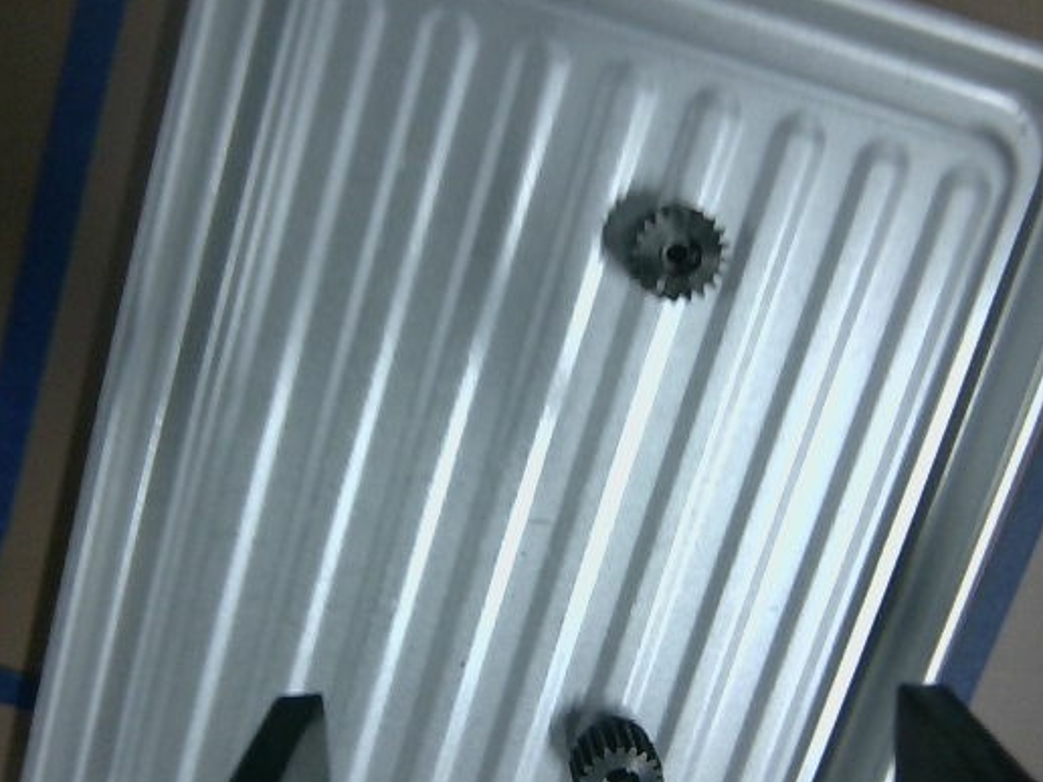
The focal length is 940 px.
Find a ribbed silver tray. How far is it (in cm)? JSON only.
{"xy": [425, 473], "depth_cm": 21.8}
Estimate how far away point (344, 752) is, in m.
0.23
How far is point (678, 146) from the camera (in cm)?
20.8
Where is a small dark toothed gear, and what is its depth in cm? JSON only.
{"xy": [615, 762], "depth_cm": 22.5}
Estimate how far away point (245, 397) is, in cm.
21.3
